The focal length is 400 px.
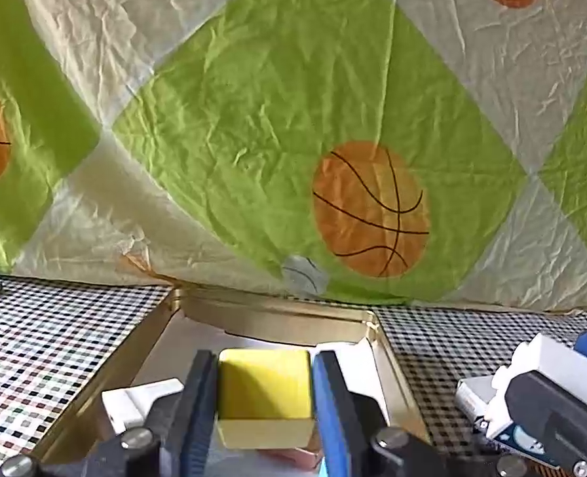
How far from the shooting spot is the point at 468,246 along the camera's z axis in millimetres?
492

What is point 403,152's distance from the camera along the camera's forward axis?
1.483 feet

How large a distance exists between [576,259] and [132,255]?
65.5 centimetres

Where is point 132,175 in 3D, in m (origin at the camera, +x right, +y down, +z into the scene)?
(-0.186, -0.075, 0.435)

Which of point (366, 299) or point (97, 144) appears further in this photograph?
point (366, 299)

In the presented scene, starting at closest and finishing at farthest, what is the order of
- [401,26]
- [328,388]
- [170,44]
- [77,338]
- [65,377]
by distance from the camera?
1. [328,388]
2. [65,377]
3. [77,338]
4. [170,44]
5. [401,26]

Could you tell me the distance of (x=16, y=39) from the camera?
0.360 metres

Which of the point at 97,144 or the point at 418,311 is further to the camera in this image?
the point at 418,311

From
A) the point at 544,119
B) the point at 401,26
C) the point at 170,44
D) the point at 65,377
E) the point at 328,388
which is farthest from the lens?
the point at 544,119

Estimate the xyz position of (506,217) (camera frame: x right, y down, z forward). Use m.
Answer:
(0.290, -0.032, 0.492)

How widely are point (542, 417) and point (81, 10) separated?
20.36 inches

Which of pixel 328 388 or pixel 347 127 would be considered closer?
pixel 328 388

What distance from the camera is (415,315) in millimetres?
507

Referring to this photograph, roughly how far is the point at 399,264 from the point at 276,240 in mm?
154

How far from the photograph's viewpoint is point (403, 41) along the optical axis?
42.3 centimetres

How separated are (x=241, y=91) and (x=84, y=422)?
0.351 meters

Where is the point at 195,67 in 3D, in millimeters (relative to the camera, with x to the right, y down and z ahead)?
(-103, -187, 398)

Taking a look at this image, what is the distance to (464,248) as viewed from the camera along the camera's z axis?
19.35 inches

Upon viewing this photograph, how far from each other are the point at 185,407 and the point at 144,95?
1.295ft

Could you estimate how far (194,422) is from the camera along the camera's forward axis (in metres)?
0.081

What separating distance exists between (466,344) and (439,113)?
0.276 meters

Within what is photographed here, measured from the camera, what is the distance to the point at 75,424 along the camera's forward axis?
0.582ft

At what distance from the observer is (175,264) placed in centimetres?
47.4
